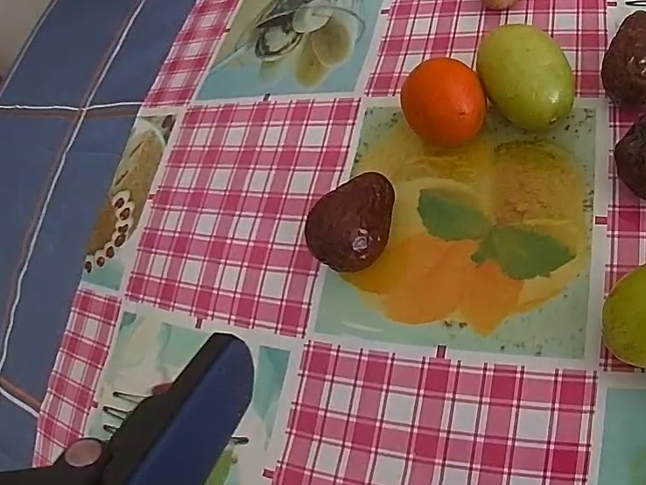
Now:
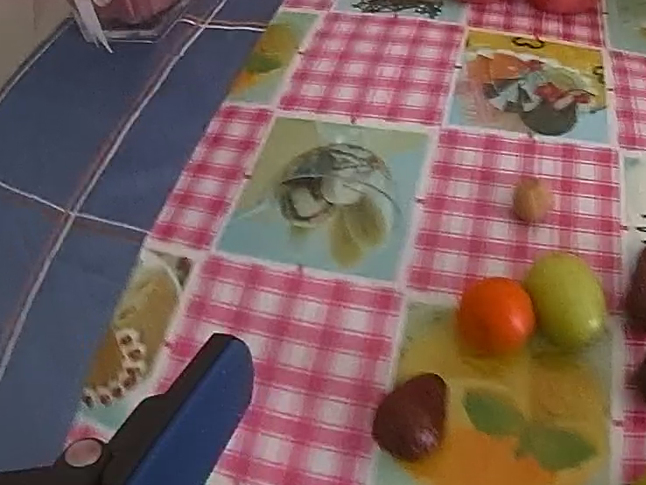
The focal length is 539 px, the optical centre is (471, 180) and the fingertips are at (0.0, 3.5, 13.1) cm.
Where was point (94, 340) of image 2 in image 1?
[96, 211]
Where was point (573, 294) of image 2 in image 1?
[526, 67]
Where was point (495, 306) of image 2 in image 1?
[435, 88]
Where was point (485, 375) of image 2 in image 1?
[443, 173]
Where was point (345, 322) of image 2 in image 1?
[305, 140]
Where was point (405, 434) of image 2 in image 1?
[341, 240]
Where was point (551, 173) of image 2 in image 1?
out of view
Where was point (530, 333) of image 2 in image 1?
[481, 117]
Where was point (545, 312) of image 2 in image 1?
[499, 92]
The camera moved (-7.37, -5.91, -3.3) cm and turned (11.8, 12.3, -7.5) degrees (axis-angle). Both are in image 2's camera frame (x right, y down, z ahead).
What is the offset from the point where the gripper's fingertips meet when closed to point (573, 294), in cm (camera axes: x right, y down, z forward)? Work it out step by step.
Match in image 1: (526, 67)
Lens distortion: small
With the camera's turn undone = (526, 67) rotated by (-11.8, -12.3, 7.5) degrees = (417, 180)
Shift in x = 417 - 573 = -156 px
Pixels from centre = 417 - 471 = -54 px
Depth = (focal length * move right - pixels from centre * move ahead) / shift = (539 * (-7.37) - (-54) * (-3.3)) / (-156) = (-3972.43 - 178.2) / (-156) = -4150.63 / (-156) = 26.6 cm
Right of the camera ≈ 5.2 cm
Down from the camera ≈ 5.8 cm
From the fingertips = (right, down, depth) - fingertips = (5.2, 5.8, 26.6) - (0.0, 3.5, 13.1) = (5.2, 2.3, 13.5) cm
Between the fingers? no
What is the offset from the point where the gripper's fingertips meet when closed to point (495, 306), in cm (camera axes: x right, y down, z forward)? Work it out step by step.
Match in image 1: (435, 88)
Lens distortion: small
With the camera's turn undone = (435, 88) rotated by (-11.8, -12.3, 7.5) degrees = (322, 187)
Shift in x = 322 - 495 = -173 px
Pixels from centre = 322 - 471 = -149 px
Depth = (focal length * move right - pixels from centre * move ahead) / shift = (539 * (-7.37) - (-149) * (-3.3)) / (-173) = (-3972.43 - 491.7) / (-173) = -4464.13 / (-173) = 25.8 cm
Right of the camera ≈ 1.2 cm
Down from the camera ≈ 6.2 cm
From the fingertips = (right, down, depth) - fingertips = (1.2, 6.2, 25.8) - (0.0, 3.5, 13.1) = (1.2, 2.7, 12.7) cm
Between the fingers? no
